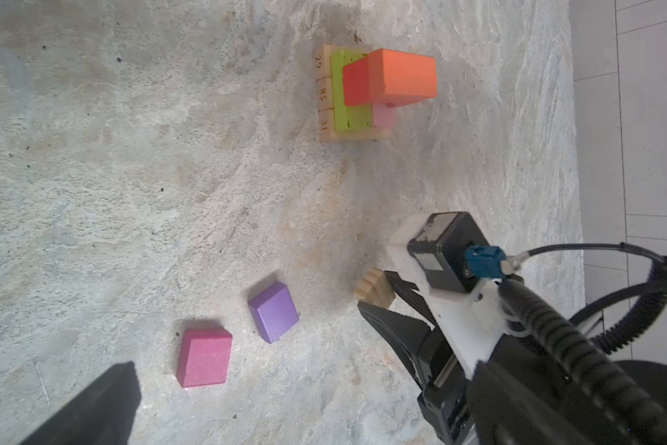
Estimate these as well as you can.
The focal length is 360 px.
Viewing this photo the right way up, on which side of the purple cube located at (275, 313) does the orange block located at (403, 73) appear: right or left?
Right
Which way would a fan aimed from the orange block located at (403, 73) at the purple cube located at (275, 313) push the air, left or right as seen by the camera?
Left
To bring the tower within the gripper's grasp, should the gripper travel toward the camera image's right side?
Yes
